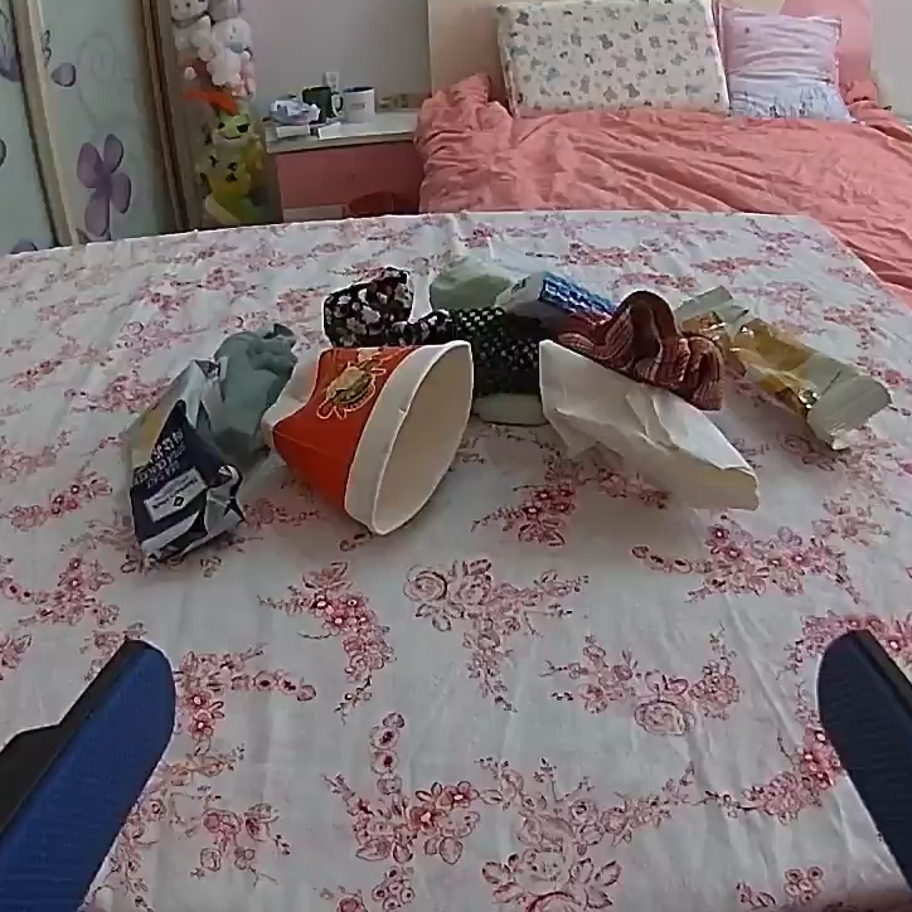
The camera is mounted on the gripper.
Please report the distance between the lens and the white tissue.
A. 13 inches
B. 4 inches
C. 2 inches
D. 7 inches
A.

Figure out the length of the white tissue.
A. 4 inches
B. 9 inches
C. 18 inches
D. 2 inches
A.

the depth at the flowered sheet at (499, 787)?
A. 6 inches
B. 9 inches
B.

